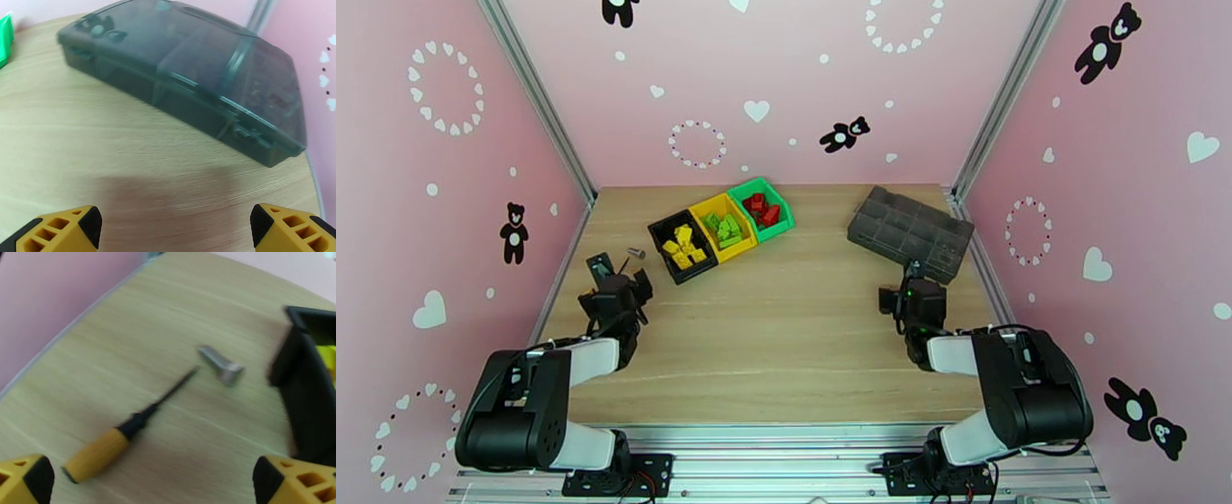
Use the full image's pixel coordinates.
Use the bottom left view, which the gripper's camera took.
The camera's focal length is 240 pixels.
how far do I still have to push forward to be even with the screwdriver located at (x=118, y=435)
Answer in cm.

6.9 centimeters

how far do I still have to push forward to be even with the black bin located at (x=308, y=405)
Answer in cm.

6.7 centimeters

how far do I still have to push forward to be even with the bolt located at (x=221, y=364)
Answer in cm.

13.8 centimeters

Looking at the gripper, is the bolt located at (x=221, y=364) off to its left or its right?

Right

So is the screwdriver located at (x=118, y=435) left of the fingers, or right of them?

Left

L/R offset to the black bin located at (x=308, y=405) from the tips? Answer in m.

Right 0.130 meters

